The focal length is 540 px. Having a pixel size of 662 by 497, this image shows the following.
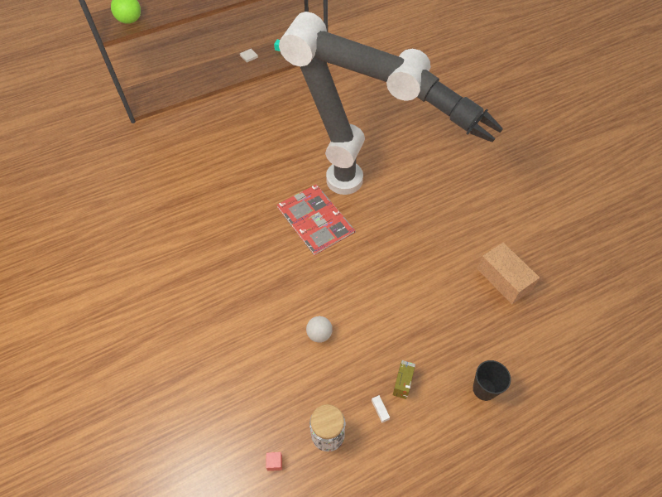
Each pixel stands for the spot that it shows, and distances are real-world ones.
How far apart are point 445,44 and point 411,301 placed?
3.631 ft

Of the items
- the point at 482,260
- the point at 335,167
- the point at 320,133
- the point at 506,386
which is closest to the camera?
the point at 506,386

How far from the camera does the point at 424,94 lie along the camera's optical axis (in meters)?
1.34

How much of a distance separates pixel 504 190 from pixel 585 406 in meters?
0.67

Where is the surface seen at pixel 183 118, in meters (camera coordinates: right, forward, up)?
(-0.503, 1.850, 0.444)

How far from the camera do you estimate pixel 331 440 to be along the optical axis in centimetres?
117.1

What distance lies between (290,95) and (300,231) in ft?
1.94

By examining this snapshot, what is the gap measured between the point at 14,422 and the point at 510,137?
1.63 meters

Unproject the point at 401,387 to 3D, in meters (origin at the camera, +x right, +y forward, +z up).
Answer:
(0.167, 1.282, -0.327)

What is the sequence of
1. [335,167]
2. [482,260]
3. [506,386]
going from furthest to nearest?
[335,167] → [482,260] → [506,386]

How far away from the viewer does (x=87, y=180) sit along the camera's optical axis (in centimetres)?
170.2

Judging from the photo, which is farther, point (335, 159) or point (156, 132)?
point (156, 132)

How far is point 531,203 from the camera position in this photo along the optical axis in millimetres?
1642

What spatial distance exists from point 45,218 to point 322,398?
3.271 ft

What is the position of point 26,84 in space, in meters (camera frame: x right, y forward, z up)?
(-1.091, 1.948, 0.589)

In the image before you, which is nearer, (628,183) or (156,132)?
(628,183)

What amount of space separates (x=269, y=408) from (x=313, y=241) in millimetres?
486

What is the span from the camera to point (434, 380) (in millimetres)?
1346

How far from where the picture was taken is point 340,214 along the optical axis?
1610mm

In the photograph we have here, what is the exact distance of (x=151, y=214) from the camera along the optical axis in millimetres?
1628

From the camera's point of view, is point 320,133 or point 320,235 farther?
point 320,133

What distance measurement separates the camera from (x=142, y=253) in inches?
61.22

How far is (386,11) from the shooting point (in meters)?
2.17
